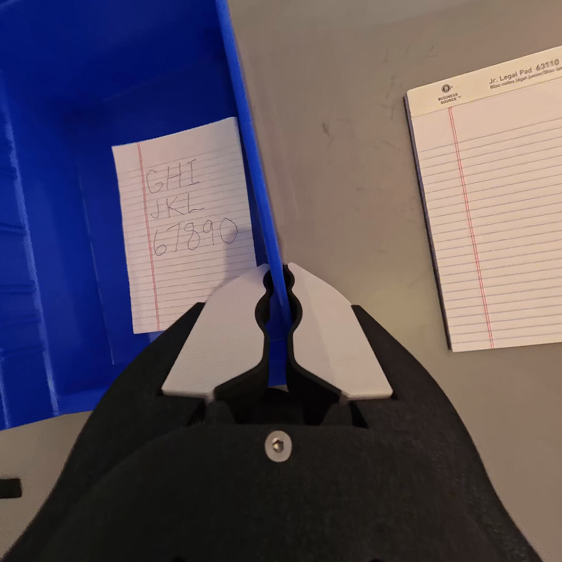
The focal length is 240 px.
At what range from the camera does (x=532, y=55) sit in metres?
0.171

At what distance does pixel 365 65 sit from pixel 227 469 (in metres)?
0.270

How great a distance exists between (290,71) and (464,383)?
29.1cm

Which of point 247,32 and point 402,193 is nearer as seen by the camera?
point 402,193

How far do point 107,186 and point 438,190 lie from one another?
0.294 metres

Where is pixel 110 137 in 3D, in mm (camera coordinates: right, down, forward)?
(-165, -139, 228)

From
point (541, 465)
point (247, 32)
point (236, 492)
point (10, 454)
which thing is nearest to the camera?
point (236, 492)

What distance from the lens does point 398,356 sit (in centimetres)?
7.5

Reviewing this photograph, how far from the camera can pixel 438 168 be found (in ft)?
0.597

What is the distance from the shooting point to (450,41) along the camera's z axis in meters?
0.181

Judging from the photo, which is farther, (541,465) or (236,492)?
(541,465)

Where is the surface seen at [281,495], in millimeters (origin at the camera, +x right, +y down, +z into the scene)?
(0, 39, 43)

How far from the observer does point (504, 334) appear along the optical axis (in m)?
0.174

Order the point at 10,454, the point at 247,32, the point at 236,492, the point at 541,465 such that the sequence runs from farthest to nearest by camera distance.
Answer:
the point at 10,454 → the point at 247,32 → the point at 541,465 → the point at 236,492

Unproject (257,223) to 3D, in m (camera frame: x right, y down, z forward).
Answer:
(-0.020, -0.050, 0.205)

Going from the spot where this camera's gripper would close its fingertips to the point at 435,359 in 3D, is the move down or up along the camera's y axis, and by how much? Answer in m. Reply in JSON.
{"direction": "down", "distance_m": 0.069}

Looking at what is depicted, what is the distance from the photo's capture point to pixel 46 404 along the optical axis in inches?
7.00

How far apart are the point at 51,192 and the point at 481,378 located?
1.262ft

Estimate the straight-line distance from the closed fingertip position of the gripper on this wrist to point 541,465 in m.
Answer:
0.237

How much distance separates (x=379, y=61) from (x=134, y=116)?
0.730 ft

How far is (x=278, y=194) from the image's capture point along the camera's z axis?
20.6 cm

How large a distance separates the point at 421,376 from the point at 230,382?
5.5 centimetres

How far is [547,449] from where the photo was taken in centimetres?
16.9

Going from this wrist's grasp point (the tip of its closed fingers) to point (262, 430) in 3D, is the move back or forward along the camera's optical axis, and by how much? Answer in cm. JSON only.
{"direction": "back", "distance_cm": 9.2}

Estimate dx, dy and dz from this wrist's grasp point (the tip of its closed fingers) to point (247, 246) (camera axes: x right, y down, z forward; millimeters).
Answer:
(-29, -22, 62)

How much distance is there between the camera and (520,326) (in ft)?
0.565

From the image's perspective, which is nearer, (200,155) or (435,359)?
(435,359)
